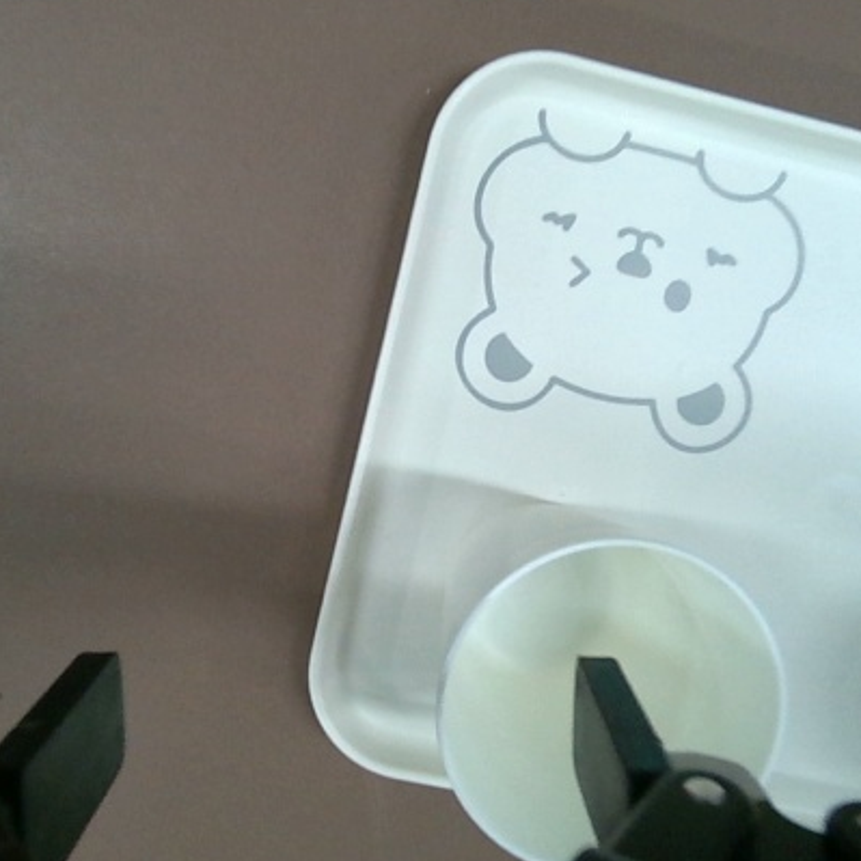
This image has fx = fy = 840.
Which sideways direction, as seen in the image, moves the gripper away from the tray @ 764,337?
left
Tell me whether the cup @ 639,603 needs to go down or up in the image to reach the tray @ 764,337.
up
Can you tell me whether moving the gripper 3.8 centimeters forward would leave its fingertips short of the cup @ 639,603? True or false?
true
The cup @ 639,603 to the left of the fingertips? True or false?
false
